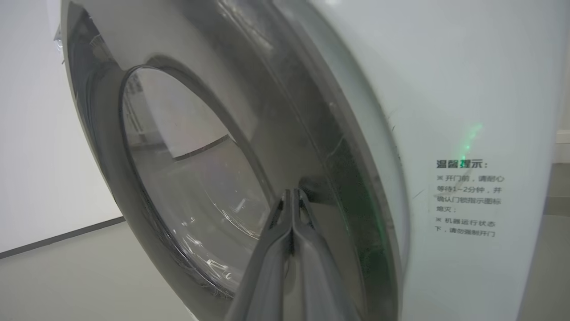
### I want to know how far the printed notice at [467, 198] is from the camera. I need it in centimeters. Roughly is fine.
about 12 cm

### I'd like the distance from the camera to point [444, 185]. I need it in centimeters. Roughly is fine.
about 13 cm

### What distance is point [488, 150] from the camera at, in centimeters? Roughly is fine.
about 11 cm

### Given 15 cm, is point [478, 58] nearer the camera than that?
yes

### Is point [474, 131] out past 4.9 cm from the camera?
yes

